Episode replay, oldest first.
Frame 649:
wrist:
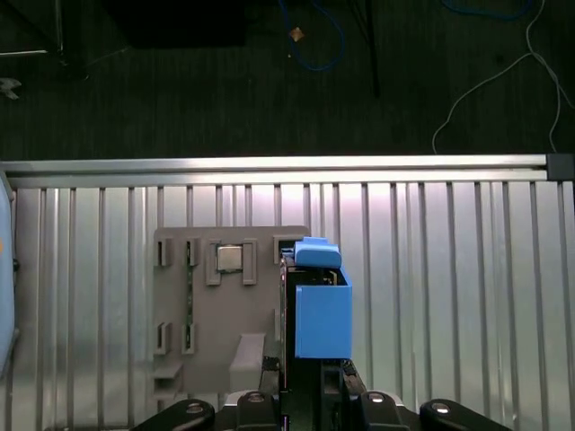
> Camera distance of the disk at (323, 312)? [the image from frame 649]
Roughly 0.12 metres
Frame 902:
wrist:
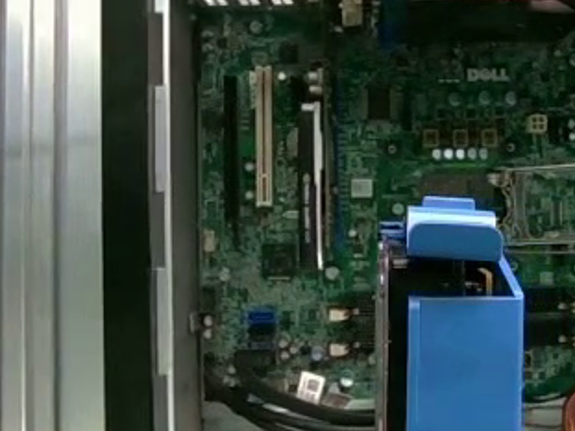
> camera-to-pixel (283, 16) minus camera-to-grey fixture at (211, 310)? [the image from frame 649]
Roughly 0.84 metres
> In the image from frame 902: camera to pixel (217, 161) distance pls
Roughly 0.46 metres
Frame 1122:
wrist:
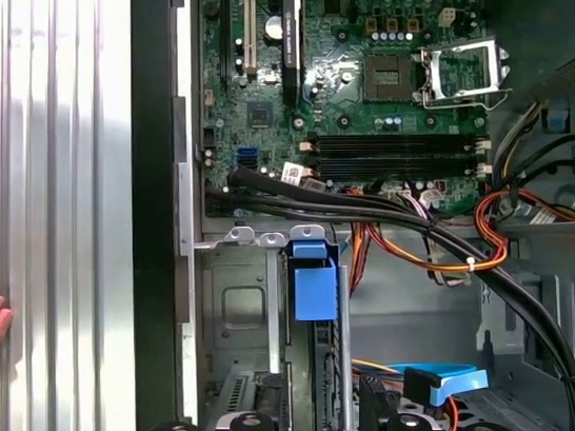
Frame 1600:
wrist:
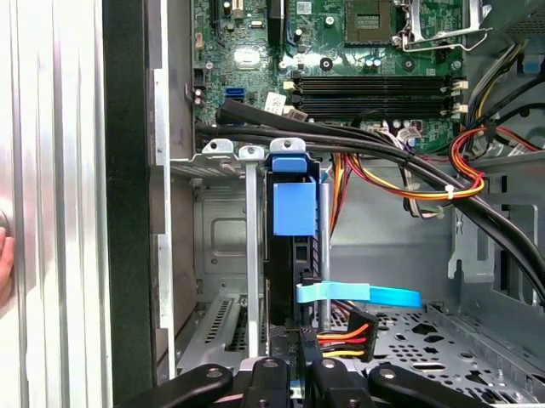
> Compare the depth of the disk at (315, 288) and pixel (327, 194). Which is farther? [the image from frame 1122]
Pixel (327, 194)
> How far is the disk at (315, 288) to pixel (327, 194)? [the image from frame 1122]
Roughly 0.09 metres
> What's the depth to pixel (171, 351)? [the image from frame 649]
Roughly 0.46 metres
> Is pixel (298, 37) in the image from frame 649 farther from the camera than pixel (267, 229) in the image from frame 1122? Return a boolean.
True
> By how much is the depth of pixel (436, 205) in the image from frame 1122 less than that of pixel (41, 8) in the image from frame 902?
0.15 metres
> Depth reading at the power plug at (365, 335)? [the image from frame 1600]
Roughly 0.18 metres
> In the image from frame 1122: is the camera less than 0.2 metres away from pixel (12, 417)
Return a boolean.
False
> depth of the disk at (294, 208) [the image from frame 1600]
Roughly 0.17 metres
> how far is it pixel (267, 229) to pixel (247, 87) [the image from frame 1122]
Roughly 0.12 metres
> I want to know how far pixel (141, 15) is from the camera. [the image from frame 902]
Roughly 0.31 metres
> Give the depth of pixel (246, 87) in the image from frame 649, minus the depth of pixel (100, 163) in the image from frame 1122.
0.92 metres
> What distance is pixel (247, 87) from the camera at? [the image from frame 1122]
Roughly 0.35 metres
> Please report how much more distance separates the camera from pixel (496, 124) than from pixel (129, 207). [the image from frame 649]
Roughly 0.84 metres
